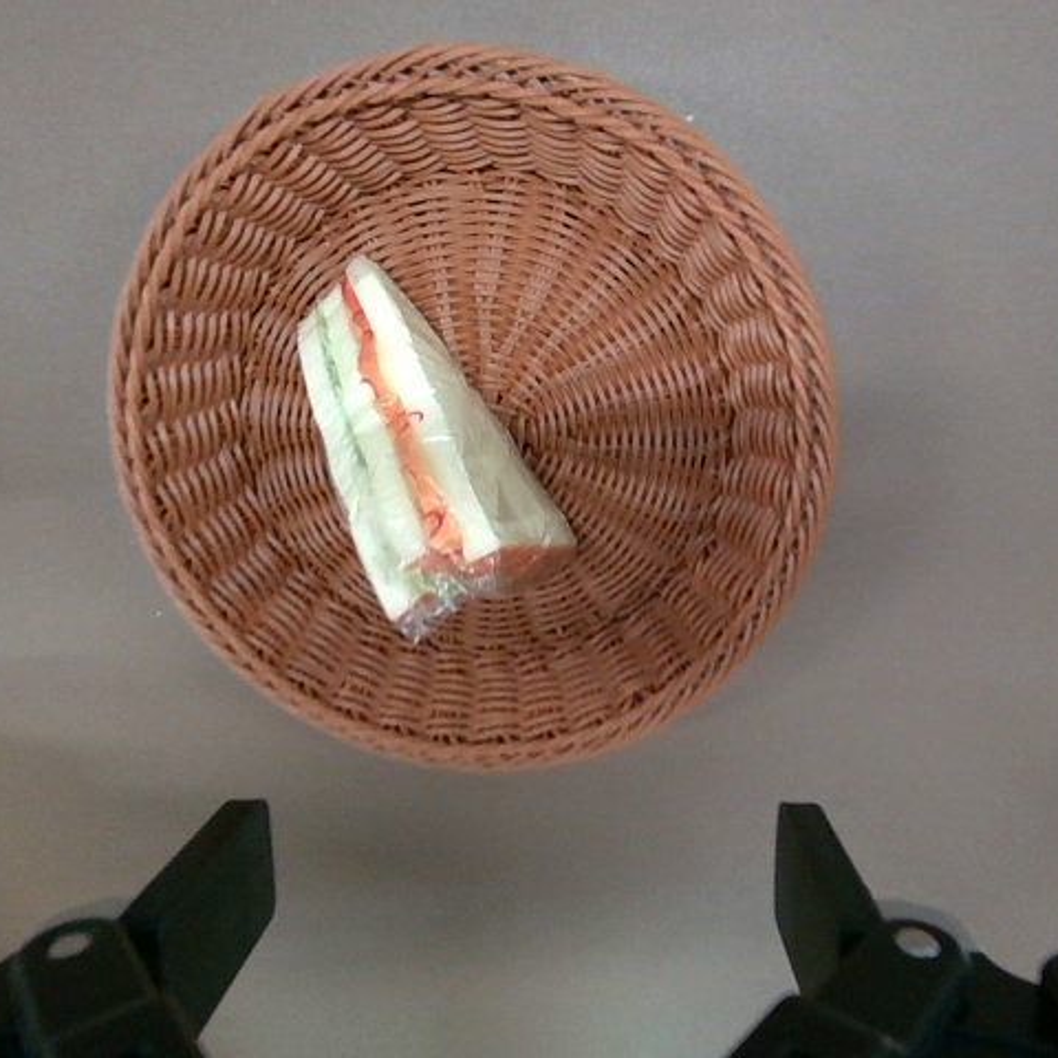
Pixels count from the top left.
### Is a small cleared corner of the counter enough for the sandwich if it's enough for the reddish-brown wicker basket at (702, 333)?
yes

### When carrying the reddish-brown wicker basket at (702, 333) past obstacles, does the arm need more clearance than with the sandwich?
yes

### Should someone behind the camera, looking the same way, grab the reddish-brown wicker basket at (702, 333) with their right or left hand if they want to reach across their body?
left

### If the robot turns its camera a little to the left, does the reddish-brown wicker basket at (702, 333) move toward the middle of the view?
no

